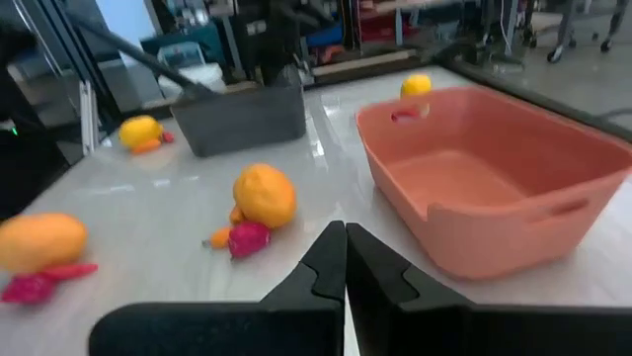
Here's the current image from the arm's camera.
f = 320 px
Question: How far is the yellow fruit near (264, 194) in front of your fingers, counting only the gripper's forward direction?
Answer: Something like 185 mm.

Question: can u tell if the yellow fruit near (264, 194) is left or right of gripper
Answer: Looks like left.

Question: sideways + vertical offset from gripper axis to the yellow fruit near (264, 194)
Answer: It's 61 mm to the left and 65 mm down.

